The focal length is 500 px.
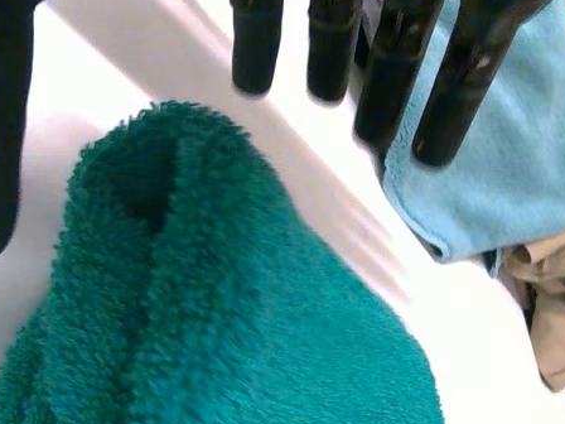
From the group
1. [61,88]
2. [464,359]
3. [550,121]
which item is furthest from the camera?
[550,121]

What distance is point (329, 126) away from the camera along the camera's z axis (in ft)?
1.282

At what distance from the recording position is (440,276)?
44.2 centimetres

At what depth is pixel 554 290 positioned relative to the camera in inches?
23.84

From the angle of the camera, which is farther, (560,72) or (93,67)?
(560,72)

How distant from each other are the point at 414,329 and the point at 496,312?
8.68 inches

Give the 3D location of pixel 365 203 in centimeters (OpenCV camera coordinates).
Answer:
(6.1, -0.6, 38.0)

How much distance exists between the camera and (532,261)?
0.543 m

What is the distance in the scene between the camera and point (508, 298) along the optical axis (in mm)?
595

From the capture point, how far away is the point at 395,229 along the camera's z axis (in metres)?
0.406

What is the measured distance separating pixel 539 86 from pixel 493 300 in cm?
21.8

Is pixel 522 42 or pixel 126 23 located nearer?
pixel 126 23

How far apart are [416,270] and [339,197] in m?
0.102

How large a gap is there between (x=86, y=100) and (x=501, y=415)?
1.315 feet

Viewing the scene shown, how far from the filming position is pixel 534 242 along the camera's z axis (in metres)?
0.532

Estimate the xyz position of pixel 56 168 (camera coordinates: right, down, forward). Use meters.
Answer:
(-0.086, -0.017, 0.184)

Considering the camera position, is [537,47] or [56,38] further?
[537,47]

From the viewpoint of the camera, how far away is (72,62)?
0.216m

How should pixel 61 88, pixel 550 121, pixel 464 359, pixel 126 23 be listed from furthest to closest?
pixel 550 121, pixel 464 359, pixel 126 23, pixel 61 88

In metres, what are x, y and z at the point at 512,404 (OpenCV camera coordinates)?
(0.207, 0.174, 0.453)

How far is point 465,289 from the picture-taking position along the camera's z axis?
1.578ft

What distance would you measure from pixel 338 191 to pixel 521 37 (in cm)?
23.4

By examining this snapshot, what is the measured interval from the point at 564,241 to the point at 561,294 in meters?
0.124
